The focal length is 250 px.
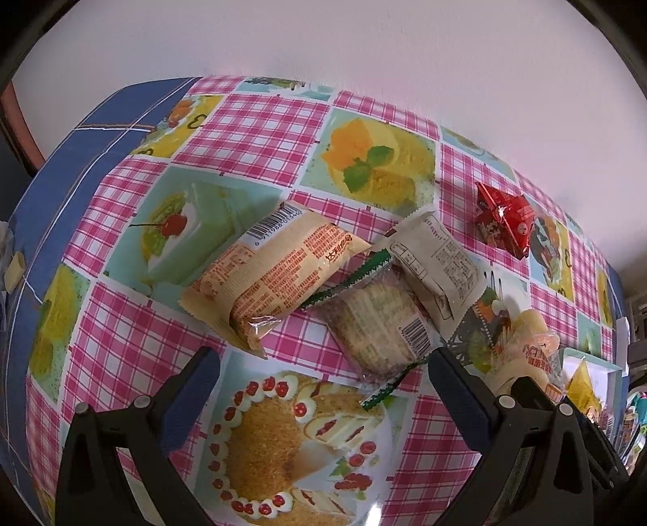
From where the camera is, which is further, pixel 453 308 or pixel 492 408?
pixel 453 308

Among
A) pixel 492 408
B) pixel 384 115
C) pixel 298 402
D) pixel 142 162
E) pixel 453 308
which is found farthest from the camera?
pixel 384 115

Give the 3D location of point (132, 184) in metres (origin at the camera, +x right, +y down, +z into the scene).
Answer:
(-0.176, -0.087, 0.169)

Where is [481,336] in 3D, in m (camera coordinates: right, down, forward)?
(0.124, 0.046, 0.161)

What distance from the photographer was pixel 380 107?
23.1 cm

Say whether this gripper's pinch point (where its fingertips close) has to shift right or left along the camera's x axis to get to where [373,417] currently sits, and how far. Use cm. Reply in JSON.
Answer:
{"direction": "right", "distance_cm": 3.1}

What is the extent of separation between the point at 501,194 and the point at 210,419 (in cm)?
26.3

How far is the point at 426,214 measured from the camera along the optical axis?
6.69 inches

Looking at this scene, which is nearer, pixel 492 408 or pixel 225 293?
pixel 492 408

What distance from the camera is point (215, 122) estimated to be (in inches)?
8.19

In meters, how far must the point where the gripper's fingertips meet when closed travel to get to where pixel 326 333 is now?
0.02

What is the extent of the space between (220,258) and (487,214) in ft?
0.66

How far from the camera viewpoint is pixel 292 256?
12.7 cm

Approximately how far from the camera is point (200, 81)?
23.3 centimetres

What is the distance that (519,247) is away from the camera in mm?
147

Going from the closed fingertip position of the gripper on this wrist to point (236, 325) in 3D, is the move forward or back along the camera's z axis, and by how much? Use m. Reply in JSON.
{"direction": "back", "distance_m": 0.021}

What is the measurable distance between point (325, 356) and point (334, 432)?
48mm

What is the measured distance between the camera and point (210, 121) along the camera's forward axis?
0.21 metres

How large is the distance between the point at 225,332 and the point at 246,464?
8.4 centimetres

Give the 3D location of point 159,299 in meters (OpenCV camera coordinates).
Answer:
(-0.109, 0.014, 0.139)

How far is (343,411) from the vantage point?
132 mm

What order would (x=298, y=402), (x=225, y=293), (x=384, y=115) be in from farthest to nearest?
(x=384, y=115) → (x=298, y=402) → (x=225, y=293)

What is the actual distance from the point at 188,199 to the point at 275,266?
112 millimetres

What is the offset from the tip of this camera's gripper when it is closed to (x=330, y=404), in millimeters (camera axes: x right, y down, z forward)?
(5, 40, 3)

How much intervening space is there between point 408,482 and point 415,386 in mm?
72

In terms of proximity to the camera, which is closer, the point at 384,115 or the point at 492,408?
the point at 492,408

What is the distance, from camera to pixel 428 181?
20.5 centimetres
